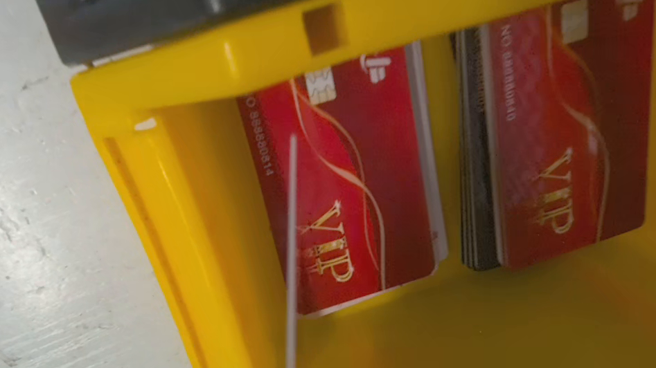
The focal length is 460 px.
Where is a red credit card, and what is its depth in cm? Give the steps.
Location: (569, 52)
Opposite edges: (489, 128), (648, 116)
Apparent span = √((648 − 489)² + (128 − 116)²) = 159 px
Physical span ≈ 5.5 cm
Depth = focal length × physical span / apparent span = 460 × 5.5 / 159 = 15.9 cm
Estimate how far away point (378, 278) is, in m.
0.17
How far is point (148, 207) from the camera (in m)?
0.12
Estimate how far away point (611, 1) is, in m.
0.14
